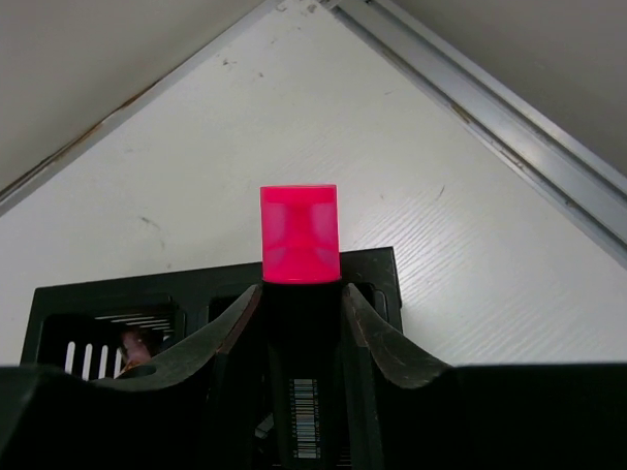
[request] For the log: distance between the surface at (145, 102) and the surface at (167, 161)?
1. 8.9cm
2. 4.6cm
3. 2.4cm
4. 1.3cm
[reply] 1.
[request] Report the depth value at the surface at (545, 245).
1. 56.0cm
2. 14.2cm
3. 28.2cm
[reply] 3.
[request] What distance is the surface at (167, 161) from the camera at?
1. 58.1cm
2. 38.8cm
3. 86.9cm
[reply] 2.
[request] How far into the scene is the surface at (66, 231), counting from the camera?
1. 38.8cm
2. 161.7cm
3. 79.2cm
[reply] 1.
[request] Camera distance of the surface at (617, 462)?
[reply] 2.8cm
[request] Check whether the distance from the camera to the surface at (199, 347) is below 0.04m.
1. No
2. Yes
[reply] 1.
